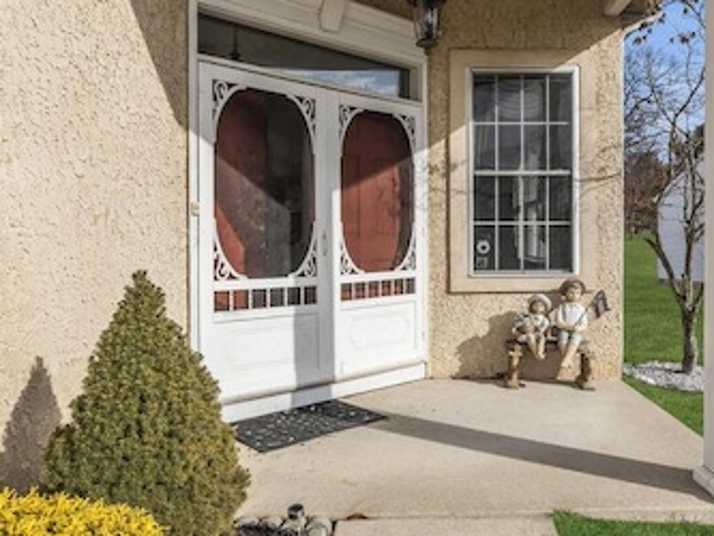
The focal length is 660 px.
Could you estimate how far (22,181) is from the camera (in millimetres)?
2948

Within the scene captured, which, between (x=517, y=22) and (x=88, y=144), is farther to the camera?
(x=517, y=22)

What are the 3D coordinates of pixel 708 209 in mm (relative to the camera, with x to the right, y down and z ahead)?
(1840, -307, 3237)

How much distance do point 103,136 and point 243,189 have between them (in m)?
1.43

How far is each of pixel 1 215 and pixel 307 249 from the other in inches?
104

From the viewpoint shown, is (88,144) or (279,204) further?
(279,204)

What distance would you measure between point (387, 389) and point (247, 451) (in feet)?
5.58

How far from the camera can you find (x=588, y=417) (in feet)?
15.2

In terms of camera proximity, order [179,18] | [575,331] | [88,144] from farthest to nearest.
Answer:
[575,331] > [179,18] > [88,144]

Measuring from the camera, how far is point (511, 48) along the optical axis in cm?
579

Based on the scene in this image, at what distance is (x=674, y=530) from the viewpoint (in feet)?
9.72

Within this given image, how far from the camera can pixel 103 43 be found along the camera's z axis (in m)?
3.56

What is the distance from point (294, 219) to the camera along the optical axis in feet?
17.1

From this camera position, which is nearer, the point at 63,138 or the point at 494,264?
the point at 63,138

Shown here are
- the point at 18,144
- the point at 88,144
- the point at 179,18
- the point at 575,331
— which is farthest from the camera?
the point at 575,331

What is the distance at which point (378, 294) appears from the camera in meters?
5.69

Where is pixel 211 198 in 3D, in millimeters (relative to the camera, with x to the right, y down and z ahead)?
(-969, -487, 4708)

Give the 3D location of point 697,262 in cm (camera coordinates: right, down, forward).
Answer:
(829, -13, 1514)

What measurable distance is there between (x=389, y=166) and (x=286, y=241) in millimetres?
1191

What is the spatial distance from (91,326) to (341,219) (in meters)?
2.41

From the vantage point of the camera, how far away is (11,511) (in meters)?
1.90

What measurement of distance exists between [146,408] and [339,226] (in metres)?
3.01

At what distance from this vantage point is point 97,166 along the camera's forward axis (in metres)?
3.54
